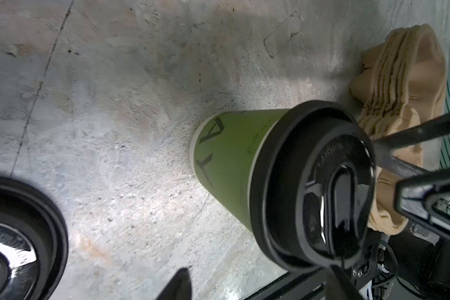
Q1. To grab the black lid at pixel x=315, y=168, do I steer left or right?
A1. Right.

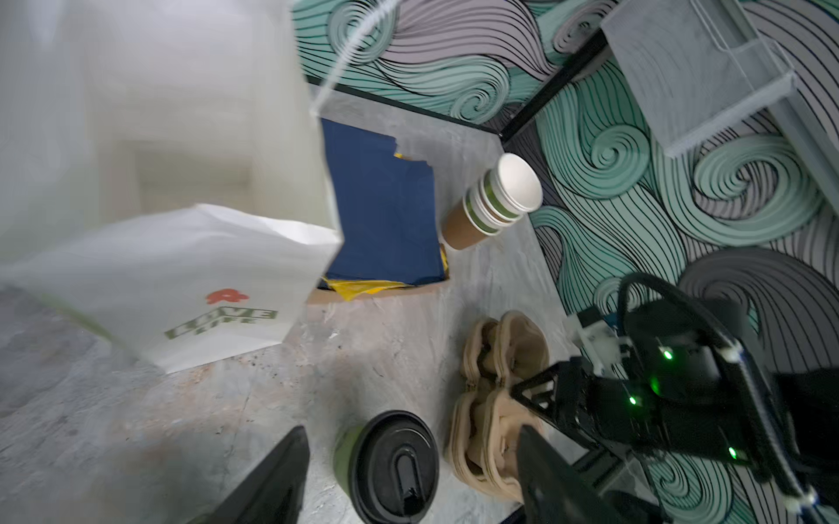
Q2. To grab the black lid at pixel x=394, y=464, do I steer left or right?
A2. Left.

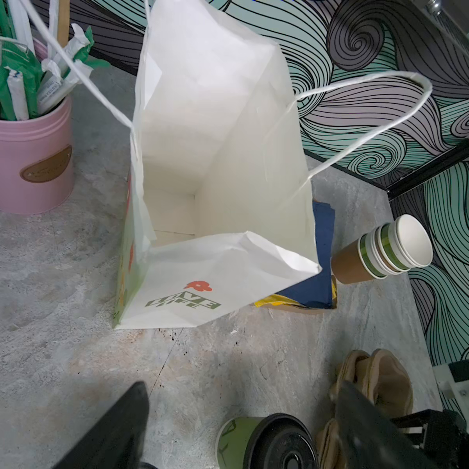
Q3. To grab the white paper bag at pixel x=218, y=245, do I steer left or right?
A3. Left.

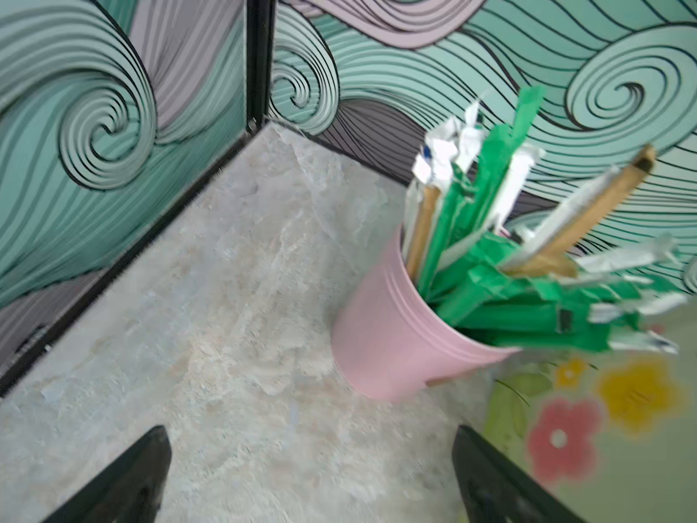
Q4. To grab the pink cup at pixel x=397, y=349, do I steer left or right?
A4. Right.

